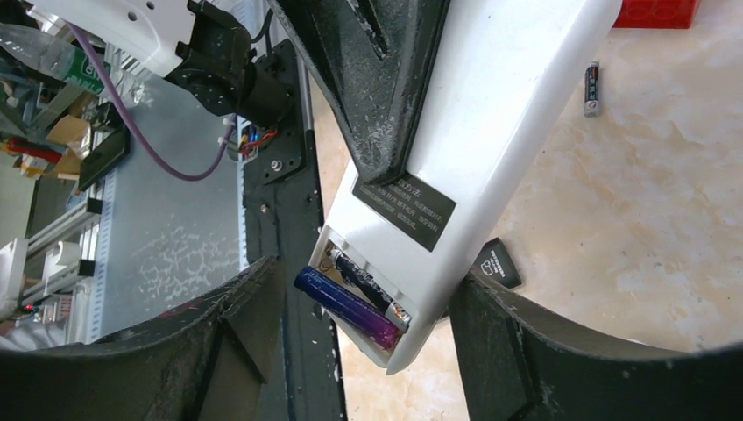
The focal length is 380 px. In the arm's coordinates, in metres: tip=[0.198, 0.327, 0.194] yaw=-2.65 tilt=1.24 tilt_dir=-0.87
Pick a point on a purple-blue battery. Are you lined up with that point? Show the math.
Purple-blue battery: pixel (336, 298)
Spot straight below the gripper: (361, 265)
Gap right in the picture ≈ -0.002 m
Gap up in the picture ≈ -0.014 m
Picture right, in the arm's axes = (cos(yaw), sin(yaw)) = (cos(-2.65), sin(-2.65)) = (-0.882, -0.472)
Picture up, in the arm's axes = (-sin(yaw), cos(yaw)) = (0.472, -0.882)
Move = gap right · picture right + gap up · picture up = -0.002 · (-0.882, -0.472) + (-0.014) · (0.472, -0.882) = (-0.005, 0.013) m
Target = tip + move = (0.198, 0.327) + (-0.005, 0.013) = (0.193, 0.340) m
Distance to move = √((-0.005)² + 0.013²) = 0.014 m
Lined up (within 0.02 m)? 0.014 < 0.02, so yes
